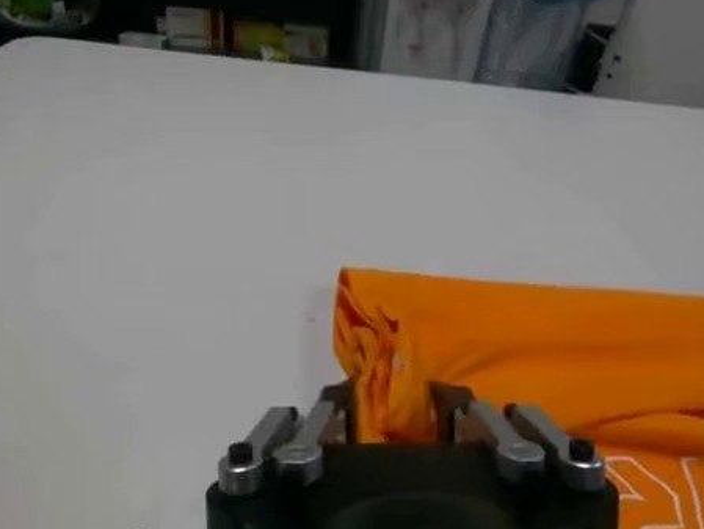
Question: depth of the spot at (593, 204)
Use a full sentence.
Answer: The spot at (593, 204) lies at roughly 0.399 m from the camera.

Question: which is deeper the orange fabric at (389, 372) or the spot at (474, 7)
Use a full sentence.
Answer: In terms of distance to the camera, between the orange fabric at (389, 372) and the spot at (474, 7) the larger belongs to the spot at (474, 7).

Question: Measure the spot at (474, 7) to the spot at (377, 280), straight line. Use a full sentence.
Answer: The spot at (377, 280) lies at a distance from the spot at (474, 7) of about 1.426 m.

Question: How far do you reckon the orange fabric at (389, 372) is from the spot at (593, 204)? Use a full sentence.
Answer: The actual distance between the orange fabric at (389, 372) and the spot at (593, 204) is close to 0.248 m.

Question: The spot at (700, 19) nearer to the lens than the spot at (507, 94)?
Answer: no

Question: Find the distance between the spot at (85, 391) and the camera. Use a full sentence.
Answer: The spot at (85, 391) sits 0.218 m from the camera.

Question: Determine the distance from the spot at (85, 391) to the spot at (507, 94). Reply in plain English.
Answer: Straight-line distance, the spot at (85, 391) to the spot at (507, 94): 0.532 m.

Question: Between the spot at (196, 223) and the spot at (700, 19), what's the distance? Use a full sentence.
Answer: Taking depth into account, the spot at (196, 223) and the spot at (700, 19) are 2.227 m apart.

